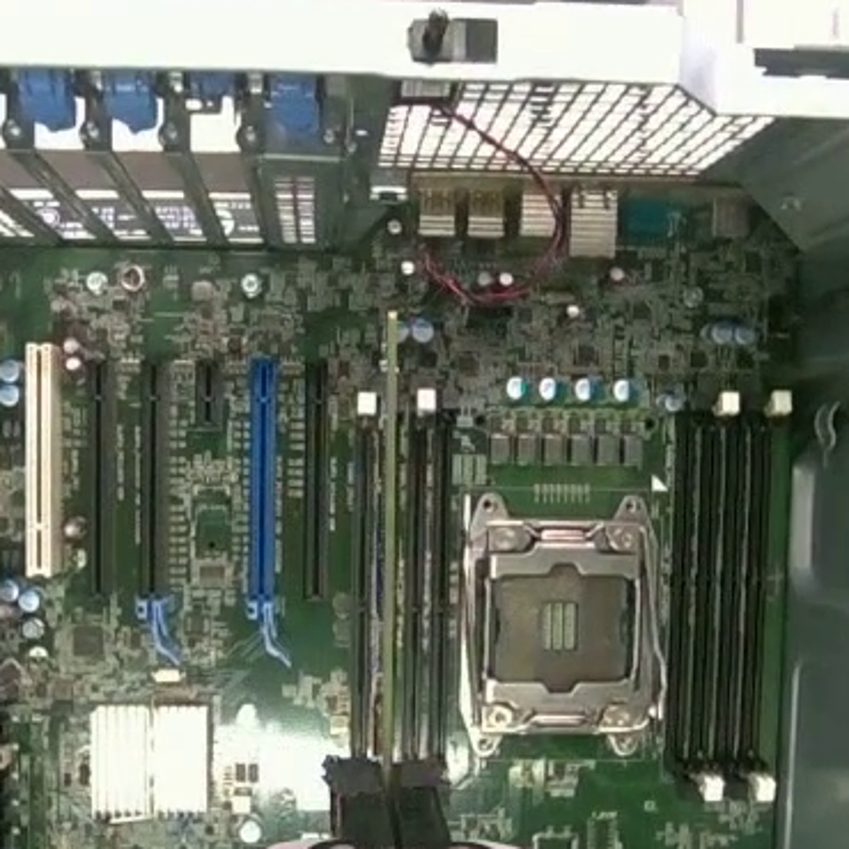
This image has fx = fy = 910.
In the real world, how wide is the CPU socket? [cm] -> 7 centimetres
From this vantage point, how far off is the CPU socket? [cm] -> 35 centimetres
